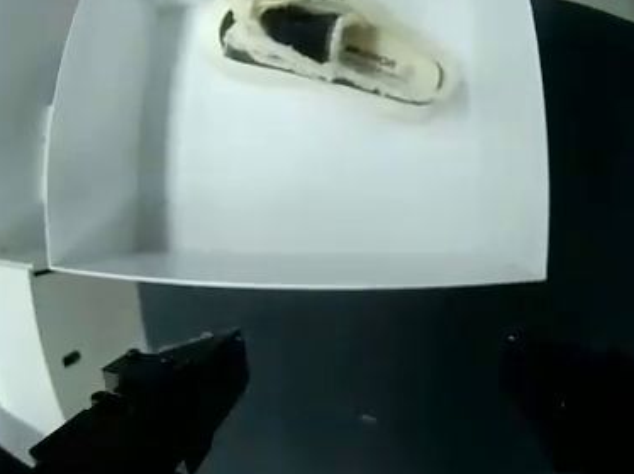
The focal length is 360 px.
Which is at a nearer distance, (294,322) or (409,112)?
(409,112)

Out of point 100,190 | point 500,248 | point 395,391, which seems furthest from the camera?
point 395,391

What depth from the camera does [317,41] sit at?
0.909 ft

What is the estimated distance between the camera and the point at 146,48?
0.34 meters

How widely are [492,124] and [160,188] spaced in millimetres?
343

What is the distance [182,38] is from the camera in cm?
35.2

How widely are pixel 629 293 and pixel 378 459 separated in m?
0.36

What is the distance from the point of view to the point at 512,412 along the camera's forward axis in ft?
1.10

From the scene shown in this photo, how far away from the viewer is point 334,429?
36.7 cm

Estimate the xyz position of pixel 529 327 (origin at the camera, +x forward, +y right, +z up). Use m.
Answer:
(0.326, 0.222, -0.102)

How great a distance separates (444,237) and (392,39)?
0.645ft

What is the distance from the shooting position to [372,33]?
11.29 inches

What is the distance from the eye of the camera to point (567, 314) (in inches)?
12.51

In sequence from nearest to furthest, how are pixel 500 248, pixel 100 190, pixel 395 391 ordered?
pixel 500 248, pixel 100 190, pixel 395 391

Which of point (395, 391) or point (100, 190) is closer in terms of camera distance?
point (100, 190)

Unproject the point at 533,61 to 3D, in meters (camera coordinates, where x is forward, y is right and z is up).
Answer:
(0.181, 0.136, 0.114)

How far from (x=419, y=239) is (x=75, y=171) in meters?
0.33

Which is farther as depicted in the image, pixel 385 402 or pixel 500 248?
pixel 385 402

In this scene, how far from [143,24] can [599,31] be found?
1.781 feet

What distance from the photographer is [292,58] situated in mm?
249

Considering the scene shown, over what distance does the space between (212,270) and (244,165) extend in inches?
5.24

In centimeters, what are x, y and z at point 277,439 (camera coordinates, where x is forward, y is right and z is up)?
(37.9, -5.5, -24.1)

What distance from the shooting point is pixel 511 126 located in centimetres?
23.2
